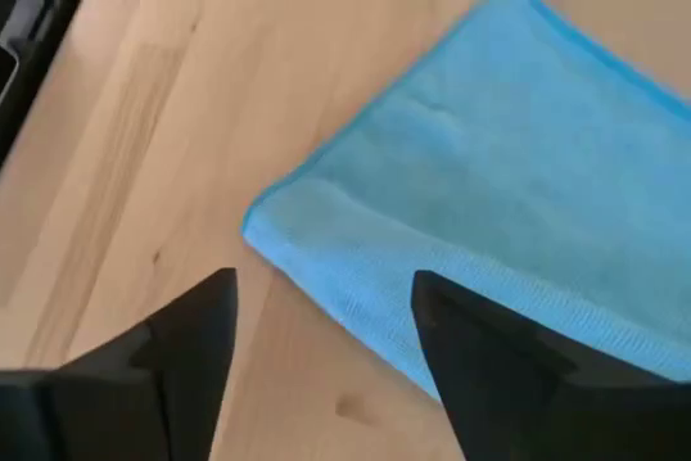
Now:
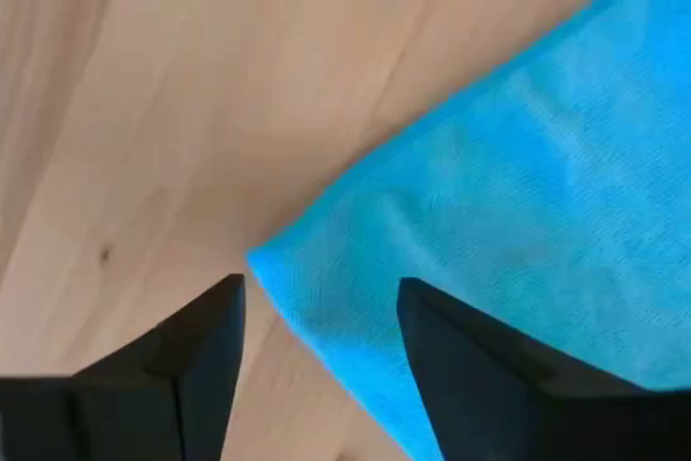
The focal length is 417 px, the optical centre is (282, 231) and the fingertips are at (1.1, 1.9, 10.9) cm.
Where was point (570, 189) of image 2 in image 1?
[459, 151]
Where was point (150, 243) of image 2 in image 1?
[183, 244]
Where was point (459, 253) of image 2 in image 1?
[387, 204]
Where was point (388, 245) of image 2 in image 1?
[332, 203]
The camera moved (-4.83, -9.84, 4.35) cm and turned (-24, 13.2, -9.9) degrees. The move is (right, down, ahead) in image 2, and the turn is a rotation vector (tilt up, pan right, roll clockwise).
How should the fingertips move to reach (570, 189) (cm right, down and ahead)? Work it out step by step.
In image 1: (459, 151)
Lens distortion: small
Corrected for the turn = (459, 151) rotated by (24, -13.2, 9.9) degrees = (401, -14)
Shift in y = -14 - 189 = -203 px
Pixels from centre = -14 - 231 = -245 px
Depth = (focal length * move down - pixels from centre * move ahead) / shift = (417 * (-9.84) - (-245) * 4.35) / (-203) = (-4103.28 - (-1065.75)) / (-203) = -3037.53 / (-203) = 15.0 cm
Right of the camera = (x - centre x) * depth / focal length = (570 - 282) * 15.0 / 417 = 10.4 cm
Down from the camera = (y - centre y) * depth / focal length = (189 - 231) * 15.0 / 417 = -1.5 cm
From the fingertips = (right, down, depth) - fingertips = (10.4, -1.5, 15.0) - (1.1, 1.9, 10.9) = (9.3, -3.4, 4.1) cm
Would the fingertips close on that exact spot? no
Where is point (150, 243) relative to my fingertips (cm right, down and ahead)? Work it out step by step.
In image 1: (183, 244)
Lens distortion: small
Corrected for the turn = (183, 244) rotated by (24, -13.2, 9.9) degrees = (74, 22)
Shift in y = 22 - 243 = -221 px
Pixels from centre = 22 - 231 = -209 px
Depth = (focal length * move down - pixels from centre * move ahead) / shift = (417 * (-9.84) - (-209) * 4.35) / (-221) = (-4103.28 - (-909.15)) / (-221) = -3194.13 / (-221) = 14.5 cm
Right of the camera = (x - centre x) * depth / focal length = (150 - 282) * 14.5 / 417 = -4.6 cm
Down from the camera = (y - centre y) * depth / focal length = (243 - 231) * 14.5 / 417 = 0.4 cm
From the fingertips = (right, down, depth) - fingertips = (-4.6, 0.4, 14.5) - (1.1, 1.9, 10.9) = (-5.7, -1.5, 3.6) cm
Would the fingertips close on that exact spot? no
